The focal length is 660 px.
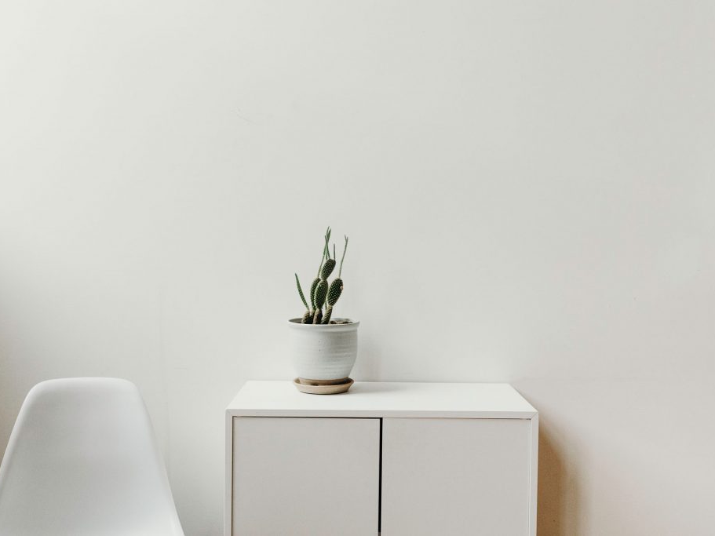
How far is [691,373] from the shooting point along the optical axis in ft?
6.66

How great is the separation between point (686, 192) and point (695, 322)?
39 centimetres

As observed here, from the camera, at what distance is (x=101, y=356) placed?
202 centimetres

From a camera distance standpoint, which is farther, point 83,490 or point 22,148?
point 22,148

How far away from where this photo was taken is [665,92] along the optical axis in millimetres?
2013

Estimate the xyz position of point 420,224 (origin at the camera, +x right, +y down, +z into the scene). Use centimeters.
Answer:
(19, -13, 201)

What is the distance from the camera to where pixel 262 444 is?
1699 millimetres

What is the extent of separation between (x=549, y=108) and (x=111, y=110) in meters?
1.33

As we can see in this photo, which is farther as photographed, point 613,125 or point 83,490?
point 613,125

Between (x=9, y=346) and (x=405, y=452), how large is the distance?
125 centimetres

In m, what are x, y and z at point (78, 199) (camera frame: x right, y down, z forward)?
(-0.85, -0.21, 1.99)

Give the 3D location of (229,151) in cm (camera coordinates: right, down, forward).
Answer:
(-39, -35, 199)

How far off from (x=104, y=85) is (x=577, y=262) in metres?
1.53

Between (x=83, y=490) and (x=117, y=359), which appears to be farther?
(x=117, y=359)

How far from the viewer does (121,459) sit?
1.67 meters

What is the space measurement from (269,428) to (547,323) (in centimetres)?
90

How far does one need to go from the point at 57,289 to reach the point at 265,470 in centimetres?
87

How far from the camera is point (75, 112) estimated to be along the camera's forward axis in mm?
1981

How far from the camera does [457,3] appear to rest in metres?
1.99

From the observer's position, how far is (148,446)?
1668 mm

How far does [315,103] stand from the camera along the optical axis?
78.5 inches
